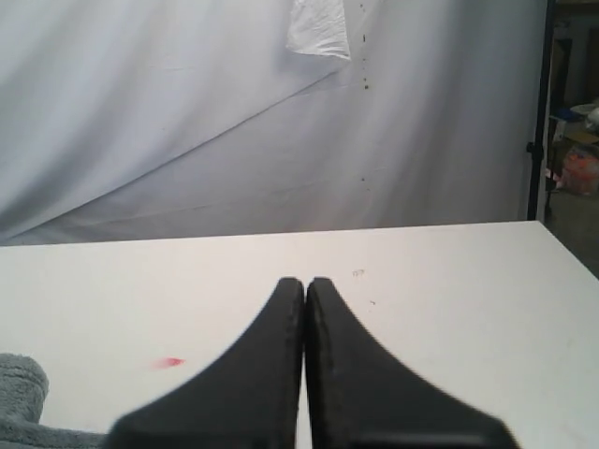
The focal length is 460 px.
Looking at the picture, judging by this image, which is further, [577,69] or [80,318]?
[577,69]

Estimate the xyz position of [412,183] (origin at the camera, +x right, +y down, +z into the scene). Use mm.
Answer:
(306, -61, 1248)

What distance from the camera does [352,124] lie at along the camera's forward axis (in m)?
1.19

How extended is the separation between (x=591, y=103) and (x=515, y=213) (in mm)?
2510

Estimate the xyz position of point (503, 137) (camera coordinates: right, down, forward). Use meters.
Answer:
(0.530, -0.178, 1.207)

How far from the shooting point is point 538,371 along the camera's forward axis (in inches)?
16.50

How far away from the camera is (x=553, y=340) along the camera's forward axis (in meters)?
0.46

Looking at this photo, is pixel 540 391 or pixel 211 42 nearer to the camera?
pixel 540 391

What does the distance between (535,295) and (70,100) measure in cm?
111.6

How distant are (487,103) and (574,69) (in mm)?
2579

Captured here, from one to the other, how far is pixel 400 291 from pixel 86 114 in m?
0.97

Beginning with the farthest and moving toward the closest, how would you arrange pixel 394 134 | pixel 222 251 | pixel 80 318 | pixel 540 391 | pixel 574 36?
pixel 574 36
pixel 394 134
pixel 222 251
pixel 80 318
pixel 540 391

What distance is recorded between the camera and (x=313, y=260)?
0.64 m

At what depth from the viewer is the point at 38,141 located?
3.934 ft

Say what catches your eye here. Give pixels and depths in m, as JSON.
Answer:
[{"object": "towel", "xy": [19, 398], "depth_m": 0.329}]

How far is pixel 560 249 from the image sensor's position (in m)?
0.61

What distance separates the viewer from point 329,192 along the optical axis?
1.26 meters

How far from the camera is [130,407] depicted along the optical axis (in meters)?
0.42
